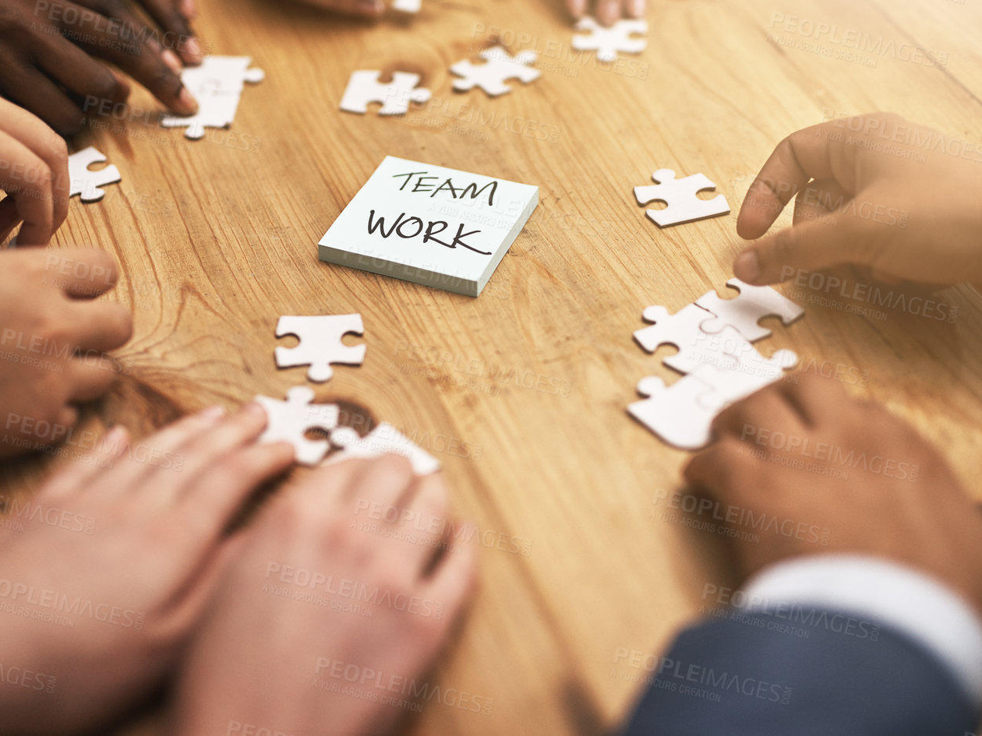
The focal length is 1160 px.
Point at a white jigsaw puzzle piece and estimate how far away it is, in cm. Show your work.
Position in the image: (381, 448)
Endpoints: (331, 438), (436, 459)
Size in pixels = sqrt((436 - 331)^2 + (459 - 438)^2) = 107 px
Real size ≈ 4.4 cm
Depth = focal length * real size / size in pixels = 1160 * 4.4 / 107 = 47.7 cm
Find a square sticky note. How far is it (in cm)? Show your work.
Position in the image: (430, 225)
Endpoints: (316, 244), (527, 217)
Size in pixels = sqrt((527 - 316)^2 + (244 - 217)^2) = 213 px
Real size ≈ 10.3 cm
Depth = focal length * real size / size in pixels = 1160 * 10.3 / 213 = 56.1 cm
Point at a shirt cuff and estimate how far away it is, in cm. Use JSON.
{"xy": [890, 608], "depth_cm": 37.7}
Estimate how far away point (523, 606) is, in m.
0.418
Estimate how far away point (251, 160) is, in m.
0.624
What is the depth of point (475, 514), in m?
0.445
